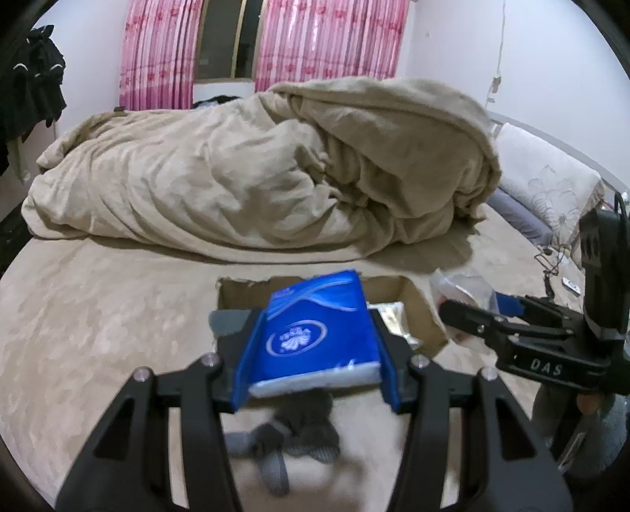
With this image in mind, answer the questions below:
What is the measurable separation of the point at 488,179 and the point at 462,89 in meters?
1.864

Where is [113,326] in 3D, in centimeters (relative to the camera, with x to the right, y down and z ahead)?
(-27.6, 9.9, 23.9)

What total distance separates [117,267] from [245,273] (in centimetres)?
24.3

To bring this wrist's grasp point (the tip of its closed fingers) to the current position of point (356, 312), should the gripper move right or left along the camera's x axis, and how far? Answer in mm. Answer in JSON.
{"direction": "right", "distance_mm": 20}

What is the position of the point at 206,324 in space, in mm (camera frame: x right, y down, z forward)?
(-139, 90, 283)

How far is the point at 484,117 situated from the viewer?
271 millimetres

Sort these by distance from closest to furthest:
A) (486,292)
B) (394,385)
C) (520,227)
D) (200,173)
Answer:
(394,385)
(486,292)
(200,173)
(520,227)

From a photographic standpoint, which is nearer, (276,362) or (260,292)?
(276,362)

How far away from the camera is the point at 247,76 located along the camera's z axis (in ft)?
6.739

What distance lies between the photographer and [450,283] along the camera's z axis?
0.156 m

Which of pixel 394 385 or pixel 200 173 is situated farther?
pixel 200 173

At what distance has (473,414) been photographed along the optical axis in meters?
0.055

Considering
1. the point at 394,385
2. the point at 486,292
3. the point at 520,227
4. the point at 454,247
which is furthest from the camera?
the point at 520,227

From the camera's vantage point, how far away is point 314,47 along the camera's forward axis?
183.0 cm

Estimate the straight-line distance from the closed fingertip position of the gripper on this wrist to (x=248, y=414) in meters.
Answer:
0.163

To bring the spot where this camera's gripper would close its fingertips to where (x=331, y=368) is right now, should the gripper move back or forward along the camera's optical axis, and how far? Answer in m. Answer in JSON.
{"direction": "back", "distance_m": 0.053}

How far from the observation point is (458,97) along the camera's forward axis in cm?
25.0

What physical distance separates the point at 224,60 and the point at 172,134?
2400mm

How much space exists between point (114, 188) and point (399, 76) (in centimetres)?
307.9

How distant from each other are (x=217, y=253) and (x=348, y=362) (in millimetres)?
345

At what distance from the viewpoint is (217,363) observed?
7.4 centimetres

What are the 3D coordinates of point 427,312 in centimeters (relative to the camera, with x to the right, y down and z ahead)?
(14.7, 7.4, 28.4)

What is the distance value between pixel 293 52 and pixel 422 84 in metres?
2.460

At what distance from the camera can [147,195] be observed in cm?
33.5

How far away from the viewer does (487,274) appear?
19.10 inches

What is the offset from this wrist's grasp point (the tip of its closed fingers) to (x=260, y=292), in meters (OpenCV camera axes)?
(-0.063, 0.010, 0.150)

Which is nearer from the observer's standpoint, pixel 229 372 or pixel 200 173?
pixel 229 372
